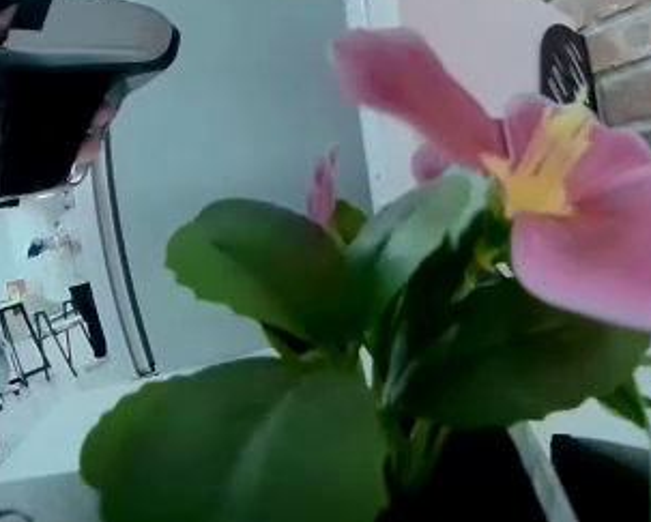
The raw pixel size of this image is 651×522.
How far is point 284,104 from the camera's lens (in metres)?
0.53

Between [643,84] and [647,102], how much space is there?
19 millimetres

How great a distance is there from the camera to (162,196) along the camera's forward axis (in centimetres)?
49.5

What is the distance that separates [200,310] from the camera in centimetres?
52.2

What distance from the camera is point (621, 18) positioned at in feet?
0.64

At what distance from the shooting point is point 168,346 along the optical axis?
0.51 meters

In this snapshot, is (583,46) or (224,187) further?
(224,187)

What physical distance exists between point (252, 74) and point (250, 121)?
0.267 feet

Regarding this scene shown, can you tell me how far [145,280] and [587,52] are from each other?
25.83 inches

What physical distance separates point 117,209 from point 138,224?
41 millimetres

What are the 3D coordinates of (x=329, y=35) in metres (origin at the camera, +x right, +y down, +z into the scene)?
(-0.010, -0.404, 0.531)

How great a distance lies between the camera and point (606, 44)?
220mm

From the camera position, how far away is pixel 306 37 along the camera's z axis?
0.52m

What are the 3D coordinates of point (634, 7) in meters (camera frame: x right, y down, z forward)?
(0.278, -0.260, 0.178)

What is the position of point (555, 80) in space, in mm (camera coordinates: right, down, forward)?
(199, -171, 227)

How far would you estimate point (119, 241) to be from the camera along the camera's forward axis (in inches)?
19.04

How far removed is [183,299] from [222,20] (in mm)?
457

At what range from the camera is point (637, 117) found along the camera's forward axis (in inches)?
8.30

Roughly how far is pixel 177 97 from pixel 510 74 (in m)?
0.48
